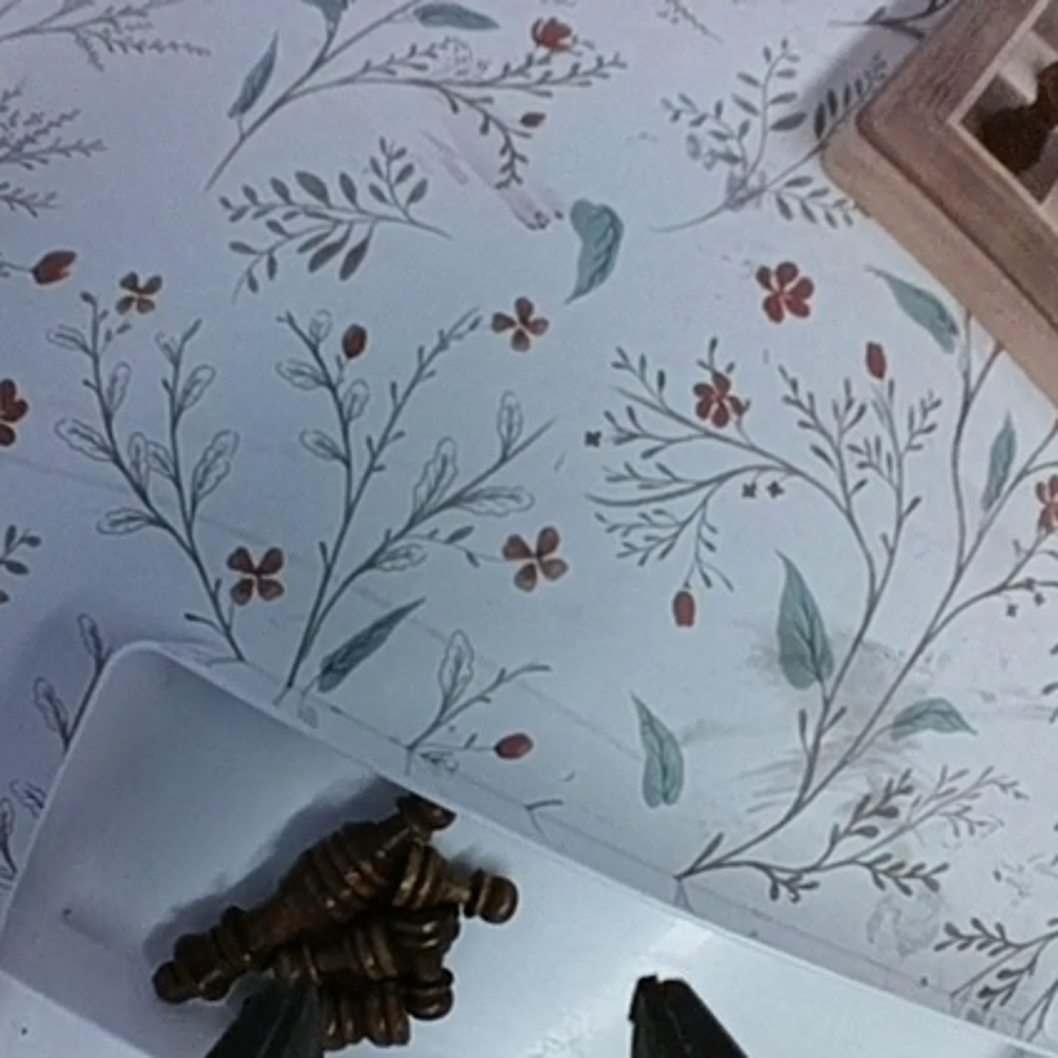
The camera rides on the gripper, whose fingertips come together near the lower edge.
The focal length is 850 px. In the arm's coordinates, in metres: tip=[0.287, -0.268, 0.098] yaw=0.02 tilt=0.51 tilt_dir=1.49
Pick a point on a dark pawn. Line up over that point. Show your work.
Dark pawn: pixel (1016, 135)
Going straight down, the gripper lands at: (456, 849)
Error right in the picture ~ 0.145 m
Error up in the picture ~ 0.172 m
Picture right, in the arm's axes = (cos(yaw), sin(yaw)) = (cos(0.02), sin(0.02)) = (1.000, 0.020)
Picture up, in the arm's axes = (-sin(yaw), cos(yaw)) = (-0.020, 1.000)
Move = error right * picture right + error up * picture up = 0.145 * (1.000, 0.020) + 0.172 * (-0.020, 1.000) = (0.142, 0.175) m
Goal = tip + move = (0.287, -0.268) + (0.142, 0.175) = (0.429, -0.093) m
Length of the move = sqrt(0.142**2 + 0.175**2) = 0.225 m
Already lined up (within 0.02 m)? 0.225 >= 0.02, so no
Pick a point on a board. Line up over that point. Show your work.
Board: pixel (989, 230)
Going straight down, the gripper lands at: (456, 849)
Error right in the picture ~ 0.132 m
Error up in the picture ~ 0.144 m
Picture right, in the arm's axes = (cos(yaw), sin(yaw)) = (cos(0.02), sin(0.02)) = (1.000, 0.020)
Picture up, in the arm's axes = (-sin(yaw), cos(yaw)) = (-0.020, 1.000)
Move = error right * picture right + error up * picture up = 0.132 * (1.000, 0.020) + 0.144 * (-0.020, 1.000) = (0.129, 0.147) m
Goal = tip + move = (0.287, -0.268) + (0.129, 0.147) = (0.416, -0.121) m
Length of the move = sqrt(0.129**2 + 0.147**2) = 0.196 m
Already lined up (within 0.02 m)? 0.196 >= 0.02, so no
